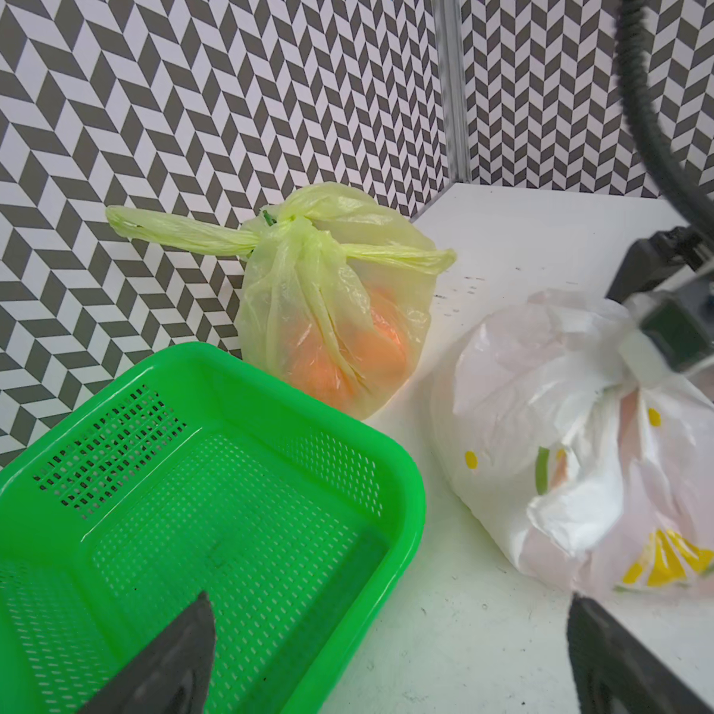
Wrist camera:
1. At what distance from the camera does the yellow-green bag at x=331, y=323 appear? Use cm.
38.2 cm
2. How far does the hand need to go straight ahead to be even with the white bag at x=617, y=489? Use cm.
11.9 cm
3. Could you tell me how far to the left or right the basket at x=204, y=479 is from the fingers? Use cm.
17.8 cm left
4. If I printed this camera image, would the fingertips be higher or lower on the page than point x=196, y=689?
higher
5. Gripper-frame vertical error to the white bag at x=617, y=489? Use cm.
6.9 cm down
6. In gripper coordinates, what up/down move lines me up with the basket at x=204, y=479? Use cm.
19.8 cm down
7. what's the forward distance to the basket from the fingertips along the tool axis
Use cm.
27.8 cm
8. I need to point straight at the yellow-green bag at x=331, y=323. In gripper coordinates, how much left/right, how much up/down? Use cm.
3.5 cm left, 3.9 cm down
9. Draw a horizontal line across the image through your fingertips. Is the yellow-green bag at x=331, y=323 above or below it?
above
